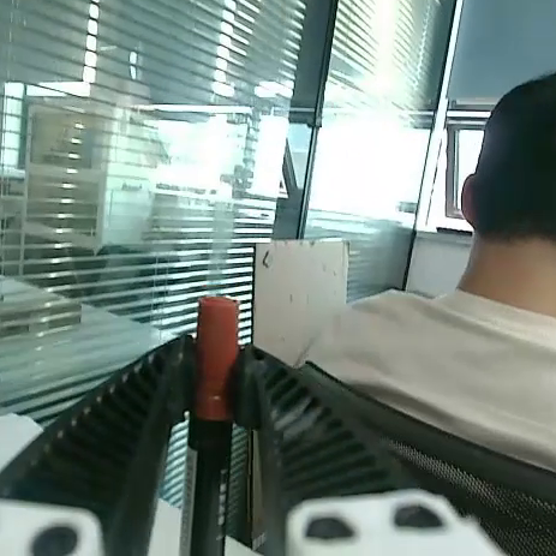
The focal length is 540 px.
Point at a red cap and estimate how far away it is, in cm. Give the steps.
Pixel: (215, 353)
Edges: (216, 421), (218, 297)
Span in pixels = √((218 - 216)² + (421 - 297)²) = 124 px
True span ≈ 3.0 cm
Distance from the camera = focal length · true span / span in pixels = 540 · 3.0 / 124 = 13.1 cm
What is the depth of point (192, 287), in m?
1.053
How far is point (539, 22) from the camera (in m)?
2.002
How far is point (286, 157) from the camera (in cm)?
125.6
